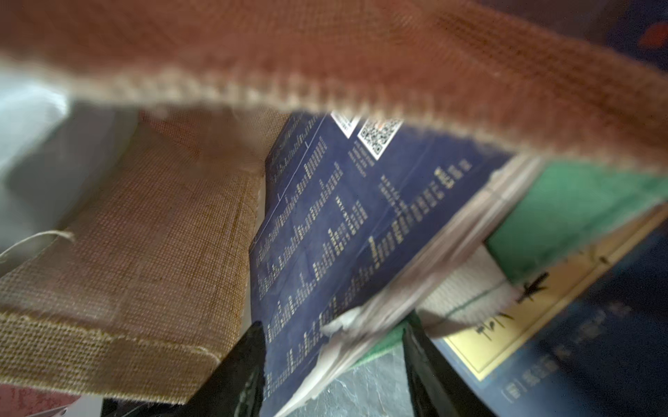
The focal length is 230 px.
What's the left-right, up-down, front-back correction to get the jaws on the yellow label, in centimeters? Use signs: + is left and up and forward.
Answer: [-6.9, -1.2, 0.6]
